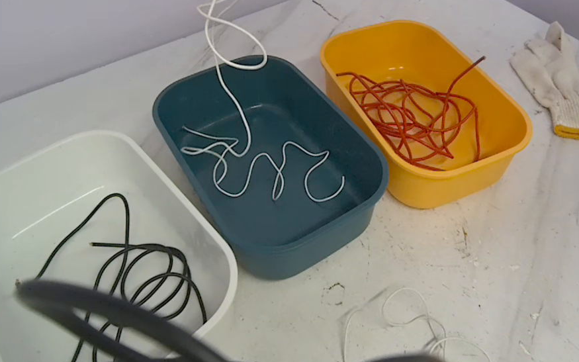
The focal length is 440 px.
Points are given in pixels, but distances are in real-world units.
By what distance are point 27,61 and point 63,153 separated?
238mm

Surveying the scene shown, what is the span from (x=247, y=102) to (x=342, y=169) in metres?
0.15

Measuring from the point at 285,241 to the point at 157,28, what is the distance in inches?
16.04

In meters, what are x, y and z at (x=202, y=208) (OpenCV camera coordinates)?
(-0.087, 0.026, 0.469)

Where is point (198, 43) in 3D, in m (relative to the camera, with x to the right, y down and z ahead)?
(-0.128, -0.186, 0.663)

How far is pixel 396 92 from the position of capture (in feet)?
1.88

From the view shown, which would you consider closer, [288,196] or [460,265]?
[460,265]

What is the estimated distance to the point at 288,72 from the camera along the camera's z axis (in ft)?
1.69

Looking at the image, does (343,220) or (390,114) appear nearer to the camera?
(343,220)

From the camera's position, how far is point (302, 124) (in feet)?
1.73

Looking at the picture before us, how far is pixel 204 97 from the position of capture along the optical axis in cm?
52.2

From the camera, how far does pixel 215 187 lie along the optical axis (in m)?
0.48

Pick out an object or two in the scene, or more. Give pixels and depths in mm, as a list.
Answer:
- glove [554, 81]: 562 mm

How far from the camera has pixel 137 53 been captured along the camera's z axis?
2.258 feet

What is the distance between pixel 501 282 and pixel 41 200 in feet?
1.45

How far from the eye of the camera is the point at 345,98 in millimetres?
478

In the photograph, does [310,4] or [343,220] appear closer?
[343,220]

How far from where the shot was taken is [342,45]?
554mm
